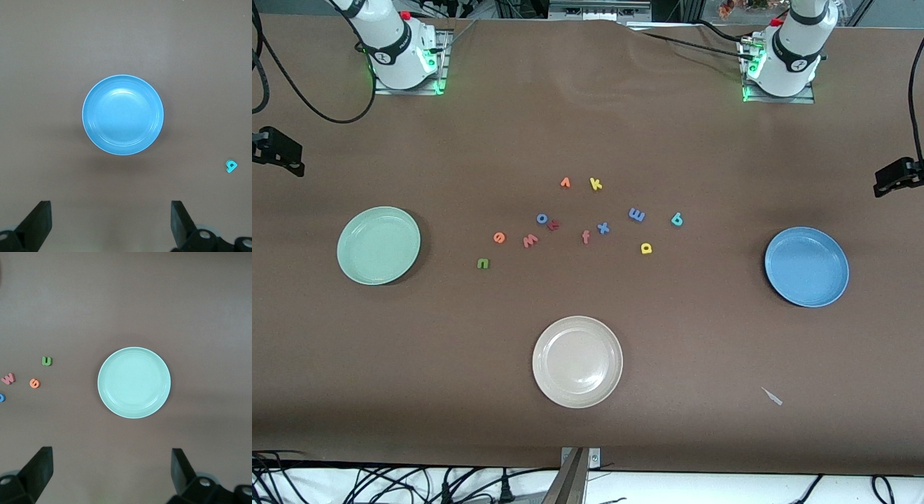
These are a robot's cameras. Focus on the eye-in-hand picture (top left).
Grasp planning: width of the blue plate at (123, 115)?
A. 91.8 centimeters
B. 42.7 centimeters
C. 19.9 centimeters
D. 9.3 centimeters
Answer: C
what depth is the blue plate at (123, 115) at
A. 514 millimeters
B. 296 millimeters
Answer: A
